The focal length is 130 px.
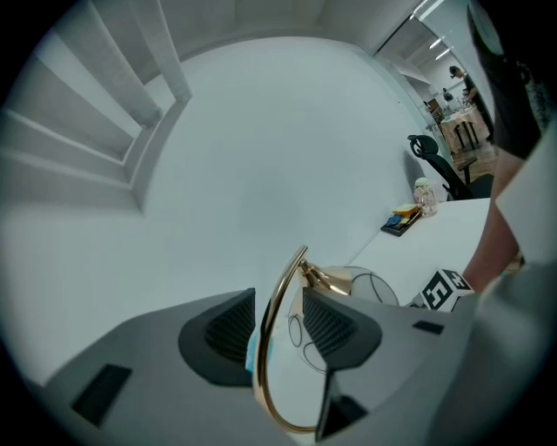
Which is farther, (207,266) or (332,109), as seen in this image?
(332,109)

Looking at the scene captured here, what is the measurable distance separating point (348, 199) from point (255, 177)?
45.2 centimetres

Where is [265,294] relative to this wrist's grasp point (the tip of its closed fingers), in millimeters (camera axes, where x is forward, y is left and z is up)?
(435, 72, -269)

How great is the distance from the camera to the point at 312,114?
1.840 ft

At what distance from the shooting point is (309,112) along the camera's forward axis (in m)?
0.558

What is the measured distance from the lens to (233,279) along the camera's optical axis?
1.715 feet

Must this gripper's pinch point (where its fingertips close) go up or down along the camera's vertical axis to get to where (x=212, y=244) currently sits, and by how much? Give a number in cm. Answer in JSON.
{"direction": "down", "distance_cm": 3.4}

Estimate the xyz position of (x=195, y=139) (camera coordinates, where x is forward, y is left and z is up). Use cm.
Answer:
(47.8, 38.1, 38.0)

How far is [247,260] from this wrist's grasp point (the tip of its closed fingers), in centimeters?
45.5

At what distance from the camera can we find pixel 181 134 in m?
0.464

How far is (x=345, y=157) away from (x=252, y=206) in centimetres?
53.0

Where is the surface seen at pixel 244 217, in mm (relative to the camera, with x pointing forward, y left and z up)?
(524, 139, 24)

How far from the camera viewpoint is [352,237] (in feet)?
1.985

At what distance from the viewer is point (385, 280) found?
0.379 metres

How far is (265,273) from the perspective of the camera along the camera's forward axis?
1.783 feet

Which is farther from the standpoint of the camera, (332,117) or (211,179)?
(332,117)

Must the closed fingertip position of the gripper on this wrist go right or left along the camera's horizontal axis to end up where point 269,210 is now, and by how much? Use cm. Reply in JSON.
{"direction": "left", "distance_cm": 4.9}

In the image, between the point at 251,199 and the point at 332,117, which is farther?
the point at 332,117

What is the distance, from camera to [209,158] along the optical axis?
0.493 metres

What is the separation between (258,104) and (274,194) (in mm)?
476

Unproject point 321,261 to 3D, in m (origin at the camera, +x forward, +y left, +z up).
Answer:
(0.581, -0.197, -0.179)

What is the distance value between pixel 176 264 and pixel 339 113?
115.1 cm

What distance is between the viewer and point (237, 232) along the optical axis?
521 mm

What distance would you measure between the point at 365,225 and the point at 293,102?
0.754m

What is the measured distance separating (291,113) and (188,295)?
1004 millimetres
